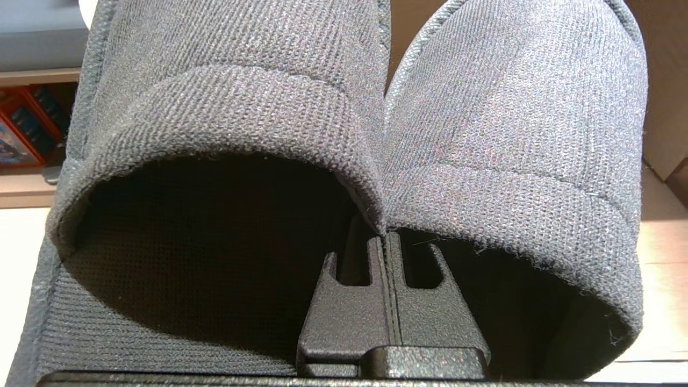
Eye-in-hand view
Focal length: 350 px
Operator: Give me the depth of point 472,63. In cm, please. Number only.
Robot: 13.7
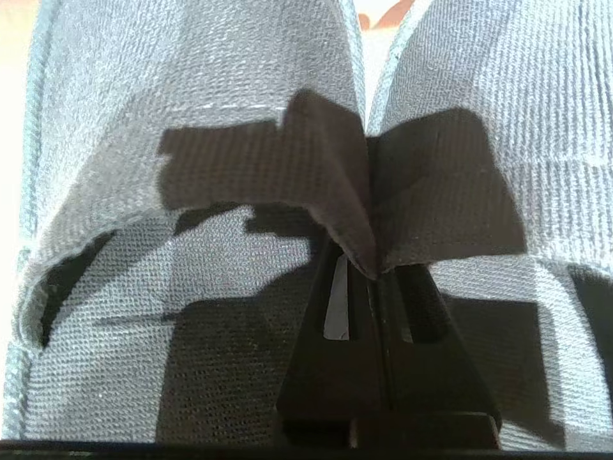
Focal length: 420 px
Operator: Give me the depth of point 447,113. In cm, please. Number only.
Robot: 12.9
